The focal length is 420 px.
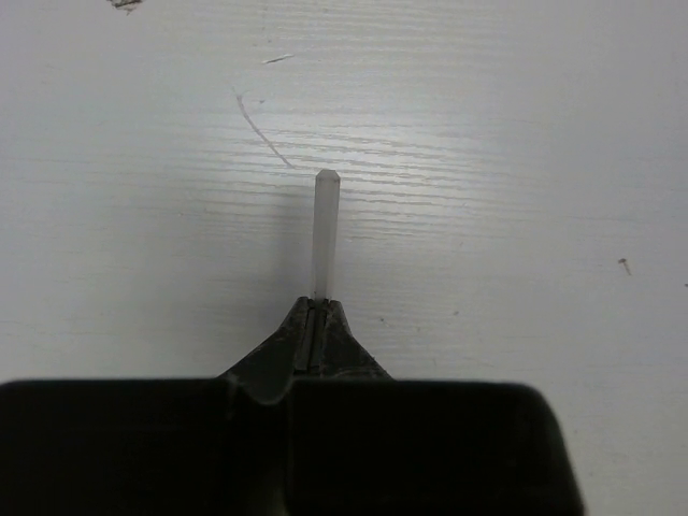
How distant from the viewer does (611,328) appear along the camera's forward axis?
8.38 inches

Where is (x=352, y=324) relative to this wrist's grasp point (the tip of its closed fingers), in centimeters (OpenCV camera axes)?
(1.3, 1.3, 5.5)

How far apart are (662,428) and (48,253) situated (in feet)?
1.054

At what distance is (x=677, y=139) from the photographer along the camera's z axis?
20.1 cm

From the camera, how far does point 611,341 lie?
0.701 feet

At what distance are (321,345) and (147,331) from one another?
133mm

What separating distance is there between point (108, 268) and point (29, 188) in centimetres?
4.8

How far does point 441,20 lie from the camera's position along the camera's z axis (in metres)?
0.188

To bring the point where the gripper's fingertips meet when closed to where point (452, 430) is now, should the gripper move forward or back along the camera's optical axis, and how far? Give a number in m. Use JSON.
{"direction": "back", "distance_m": 0.118}

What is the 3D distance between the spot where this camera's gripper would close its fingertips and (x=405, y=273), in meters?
0.067

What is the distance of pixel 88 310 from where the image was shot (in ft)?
0.643

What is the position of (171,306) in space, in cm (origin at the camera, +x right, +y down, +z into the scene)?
(-7.7, 2.1, 19.8)

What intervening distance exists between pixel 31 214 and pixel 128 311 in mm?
61

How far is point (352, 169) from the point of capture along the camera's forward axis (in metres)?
0.194

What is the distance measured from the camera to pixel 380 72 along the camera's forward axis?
18.9cm

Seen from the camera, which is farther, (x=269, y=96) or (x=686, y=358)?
(x=686, y=358)

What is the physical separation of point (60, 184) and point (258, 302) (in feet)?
0.339

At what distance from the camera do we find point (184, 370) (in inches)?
7.98

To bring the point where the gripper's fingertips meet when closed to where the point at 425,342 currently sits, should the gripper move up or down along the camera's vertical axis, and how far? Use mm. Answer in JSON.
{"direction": "down", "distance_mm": 23}

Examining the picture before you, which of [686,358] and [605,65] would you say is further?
[686,358]

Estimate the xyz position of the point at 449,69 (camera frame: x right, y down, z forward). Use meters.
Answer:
(0.052, -0.088, 0.191)

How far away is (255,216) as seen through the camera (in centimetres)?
19.5

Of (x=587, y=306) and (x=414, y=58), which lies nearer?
(x=414, y=58)

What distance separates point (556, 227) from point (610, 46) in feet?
0.282

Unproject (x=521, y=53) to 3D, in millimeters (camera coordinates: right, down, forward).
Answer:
(85, -96, 191)
